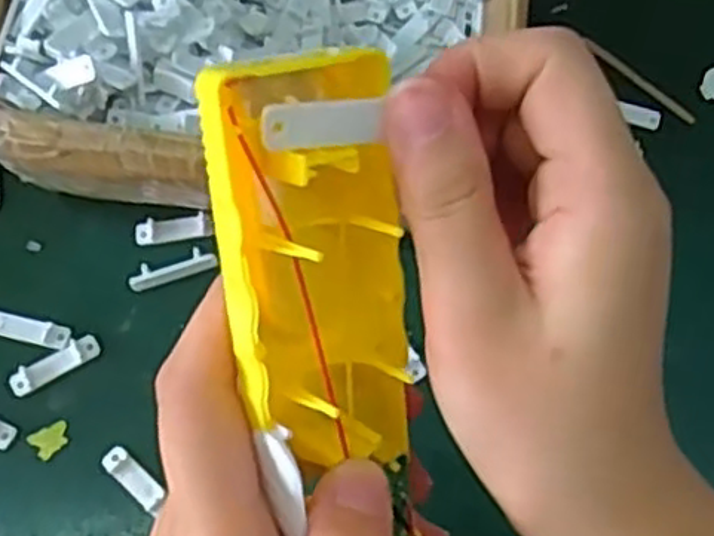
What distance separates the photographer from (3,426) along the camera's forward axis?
1.269ft

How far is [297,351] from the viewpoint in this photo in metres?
0.208

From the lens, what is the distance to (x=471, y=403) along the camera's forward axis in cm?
19.2

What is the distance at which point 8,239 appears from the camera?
1.386ft

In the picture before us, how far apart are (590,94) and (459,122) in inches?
1.09

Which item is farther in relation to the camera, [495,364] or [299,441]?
[299,441]

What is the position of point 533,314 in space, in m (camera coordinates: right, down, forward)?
(0.037, 0.010, 0.186)

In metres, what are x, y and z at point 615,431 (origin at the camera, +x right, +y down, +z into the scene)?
(0.055, 0.035, 0.188)

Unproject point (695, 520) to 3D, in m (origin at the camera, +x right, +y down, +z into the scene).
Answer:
(0.081, 0.061, 0.207)

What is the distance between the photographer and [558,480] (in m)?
0.191

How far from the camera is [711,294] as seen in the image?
15.31 inches

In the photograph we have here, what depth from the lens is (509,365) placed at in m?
0.186

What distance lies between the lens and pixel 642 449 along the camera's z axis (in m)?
0.198

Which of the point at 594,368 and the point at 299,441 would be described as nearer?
the point at 594,368

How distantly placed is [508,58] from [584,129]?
2.3 cm

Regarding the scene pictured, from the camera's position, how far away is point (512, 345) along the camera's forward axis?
18.5 centimetres

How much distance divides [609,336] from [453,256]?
0.036 m

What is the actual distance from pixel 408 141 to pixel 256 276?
4.4cm

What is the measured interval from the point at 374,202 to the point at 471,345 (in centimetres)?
4.1

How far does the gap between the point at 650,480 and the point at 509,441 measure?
0.120 feet
